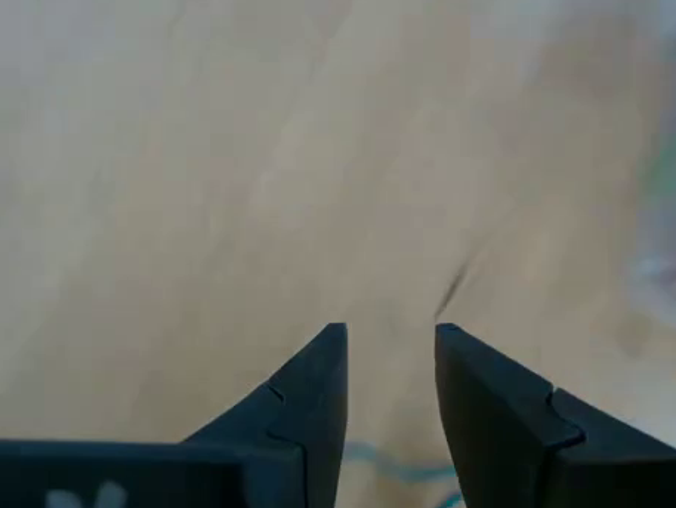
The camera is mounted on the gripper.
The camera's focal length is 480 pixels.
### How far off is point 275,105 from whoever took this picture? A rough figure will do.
215 mm

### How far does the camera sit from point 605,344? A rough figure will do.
216 mm

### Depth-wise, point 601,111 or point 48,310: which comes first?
point 48,310

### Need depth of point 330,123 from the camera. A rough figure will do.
217 mm

